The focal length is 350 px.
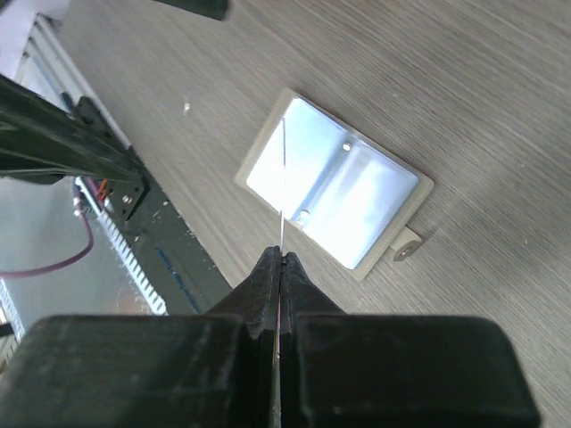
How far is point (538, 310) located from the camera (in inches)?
9.26

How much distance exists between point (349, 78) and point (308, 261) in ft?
0.55

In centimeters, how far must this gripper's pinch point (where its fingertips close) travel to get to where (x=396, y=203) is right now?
15.8

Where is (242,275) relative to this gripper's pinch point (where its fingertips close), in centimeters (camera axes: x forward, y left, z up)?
(22.2, 4.5, -4.7)

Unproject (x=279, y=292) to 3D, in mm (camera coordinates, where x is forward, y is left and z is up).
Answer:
(95, 2, -21)

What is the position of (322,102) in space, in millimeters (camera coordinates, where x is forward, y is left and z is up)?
(313, -32, 100)

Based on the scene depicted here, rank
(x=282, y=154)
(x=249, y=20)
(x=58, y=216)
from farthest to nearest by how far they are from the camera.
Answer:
1. (x=58, y=216)
2. (x=249, y=20)
3. (x=282, y=154)

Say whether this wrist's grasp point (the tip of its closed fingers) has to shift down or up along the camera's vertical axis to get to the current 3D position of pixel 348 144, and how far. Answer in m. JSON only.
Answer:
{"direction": "up", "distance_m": 0.076}

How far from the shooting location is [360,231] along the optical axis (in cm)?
29.3

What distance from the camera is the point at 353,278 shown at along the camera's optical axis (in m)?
0.30

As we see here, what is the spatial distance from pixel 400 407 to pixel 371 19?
0.32 m

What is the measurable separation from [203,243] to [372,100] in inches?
9.33

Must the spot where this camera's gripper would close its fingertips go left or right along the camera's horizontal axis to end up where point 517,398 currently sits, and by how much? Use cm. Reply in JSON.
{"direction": "right", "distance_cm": 2.3}

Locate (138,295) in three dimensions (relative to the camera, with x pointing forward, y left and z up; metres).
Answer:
(0.463, 0.197, -0.109)

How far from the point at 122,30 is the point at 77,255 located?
0.34 metres

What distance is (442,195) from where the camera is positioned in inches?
10.39

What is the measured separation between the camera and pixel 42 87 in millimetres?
582

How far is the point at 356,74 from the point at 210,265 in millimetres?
250

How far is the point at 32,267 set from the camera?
2.055ft

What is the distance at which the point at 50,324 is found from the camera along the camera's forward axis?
0.112ft

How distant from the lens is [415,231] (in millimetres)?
276

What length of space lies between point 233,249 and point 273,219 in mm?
62

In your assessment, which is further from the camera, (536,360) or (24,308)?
(24,308)

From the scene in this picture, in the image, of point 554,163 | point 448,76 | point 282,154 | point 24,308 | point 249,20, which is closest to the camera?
point 554,163

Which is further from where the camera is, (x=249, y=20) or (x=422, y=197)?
(x=249, y=20)

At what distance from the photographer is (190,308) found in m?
0.41
